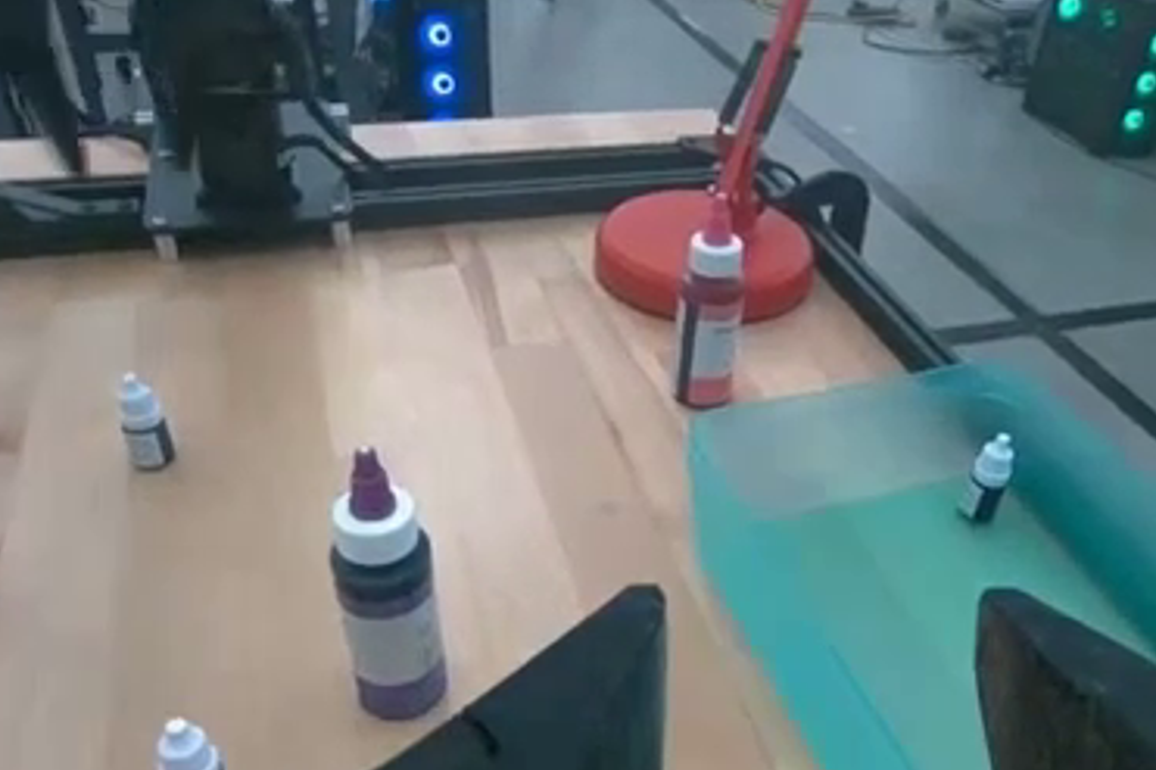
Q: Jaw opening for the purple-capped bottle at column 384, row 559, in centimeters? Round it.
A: Close to 3 cm.
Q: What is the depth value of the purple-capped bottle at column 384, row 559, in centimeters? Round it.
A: Maybe 34 cm.
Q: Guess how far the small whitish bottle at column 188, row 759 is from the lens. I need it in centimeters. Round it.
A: Close to 33 cm.
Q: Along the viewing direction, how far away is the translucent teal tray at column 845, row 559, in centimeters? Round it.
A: Roughly 49 cm.
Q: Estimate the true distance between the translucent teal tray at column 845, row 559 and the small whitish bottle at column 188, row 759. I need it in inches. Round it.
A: Estimated: 11 in.
